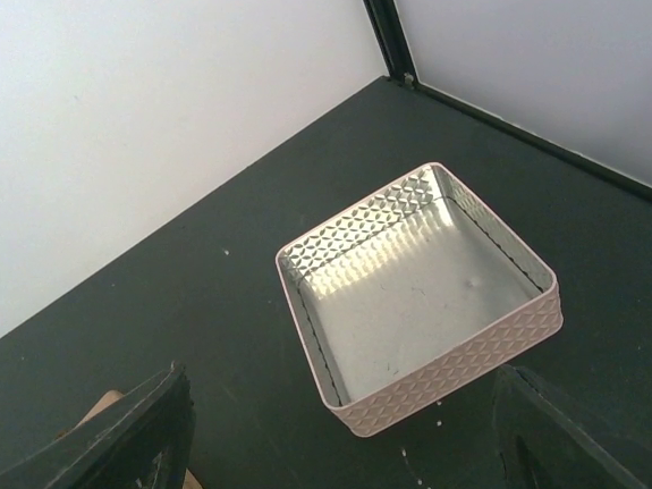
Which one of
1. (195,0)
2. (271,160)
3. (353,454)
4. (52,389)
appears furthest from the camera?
(271,160)

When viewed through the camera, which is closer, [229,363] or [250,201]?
[229,363]

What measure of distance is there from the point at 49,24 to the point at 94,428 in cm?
56.6

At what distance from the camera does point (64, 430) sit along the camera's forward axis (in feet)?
1.452

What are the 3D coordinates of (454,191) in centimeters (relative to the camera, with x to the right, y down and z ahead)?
(11.3, -4.7, 39.0)

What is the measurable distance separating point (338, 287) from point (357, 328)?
5.0 cm

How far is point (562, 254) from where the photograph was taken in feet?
1.120

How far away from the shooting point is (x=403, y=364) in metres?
0.334

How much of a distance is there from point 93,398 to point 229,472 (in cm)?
20.2

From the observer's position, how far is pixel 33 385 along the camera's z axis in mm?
513

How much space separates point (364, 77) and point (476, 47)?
21.5 cm

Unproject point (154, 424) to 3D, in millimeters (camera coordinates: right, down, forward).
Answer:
(-30, 31, 77)

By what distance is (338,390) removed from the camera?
0.336 m

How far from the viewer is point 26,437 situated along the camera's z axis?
0.460 metres

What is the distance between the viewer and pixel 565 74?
398 millimetres

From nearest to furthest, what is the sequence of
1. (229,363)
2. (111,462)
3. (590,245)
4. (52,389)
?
(111,462)
(590,245)
(229,363)
(52,389)

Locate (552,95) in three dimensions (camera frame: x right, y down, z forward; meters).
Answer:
(0.222, -0.145, 0.428)

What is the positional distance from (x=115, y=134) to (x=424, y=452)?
52.1cm

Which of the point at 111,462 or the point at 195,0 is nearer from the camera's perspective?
the point at 111,462

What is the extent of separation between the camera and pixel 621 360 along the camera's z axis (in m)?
0.275

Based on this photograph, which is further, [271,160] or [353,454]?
[271,160]

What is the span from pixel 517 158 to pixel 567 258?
13.1 cm

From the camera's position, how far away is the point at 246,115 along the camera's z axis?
0.632 metres
